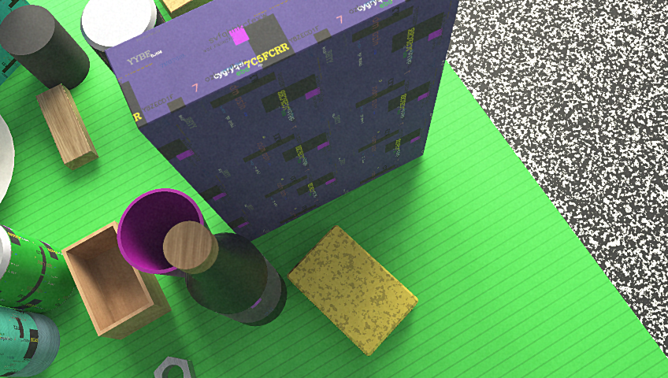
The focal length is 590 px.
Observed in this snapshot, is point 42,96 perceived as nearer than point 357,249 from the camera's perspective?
No

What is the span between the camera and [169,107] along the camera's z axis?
32.3cm

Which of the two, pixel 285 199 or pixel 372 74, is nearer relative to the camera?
pixel 372 74

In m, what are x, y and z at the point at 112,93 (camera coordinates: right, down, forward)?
(-0.246, -0.106, 0.658)

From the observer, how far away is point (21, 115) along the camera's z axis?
2.153 ft

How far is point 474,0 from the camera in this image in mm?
1505

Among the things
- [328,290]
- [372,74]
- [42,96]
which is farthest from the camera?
[42,96]

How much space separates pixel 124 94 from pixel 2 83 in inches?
17.10

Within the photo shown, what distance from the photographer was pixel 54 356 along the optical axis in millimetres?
572

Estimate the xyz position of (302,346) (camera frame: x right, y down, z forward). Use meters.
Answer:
(-0.030, 0.150, 0.563)

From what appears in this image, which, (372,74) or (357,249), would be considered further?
(357,249)

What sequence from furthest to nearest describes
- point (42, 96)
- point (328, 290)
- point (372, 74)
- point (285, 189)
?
point (42, 96) → point (328, 290) → point (285, 189) → point (372, 74)

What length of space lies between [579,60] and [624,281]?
1.764ft

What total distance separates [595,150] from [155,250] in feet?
3.670

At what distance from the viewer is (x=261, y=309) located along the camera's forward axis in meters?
0.497

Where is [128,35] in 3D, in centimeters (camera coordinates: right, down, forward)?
(-19.1, -14.3, 55.1)

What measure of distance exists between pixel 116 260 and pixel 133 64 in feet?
1.043

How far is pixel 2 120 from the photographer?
2.063 feet

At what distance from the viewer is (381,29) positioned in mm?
349

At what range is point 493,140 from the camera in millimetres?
615

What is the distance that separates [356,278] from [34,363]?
306 millimetres

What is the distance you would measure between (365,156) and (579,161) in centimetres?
98.6

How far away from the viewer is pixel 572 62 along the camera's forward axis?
1436mm
